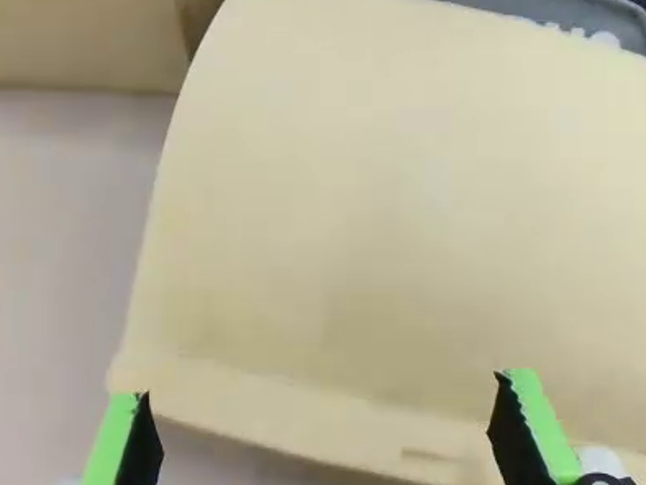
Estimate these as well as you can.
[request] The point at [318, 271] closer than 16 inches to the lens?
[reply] Yep
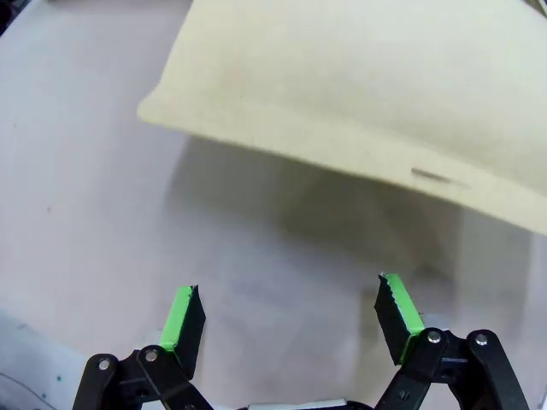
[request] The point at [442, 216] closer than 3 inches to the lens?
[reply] Nope
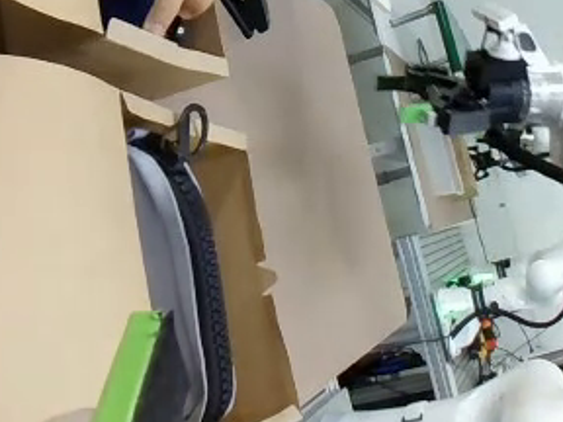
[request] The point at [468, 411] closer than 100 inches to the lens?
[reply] Yep
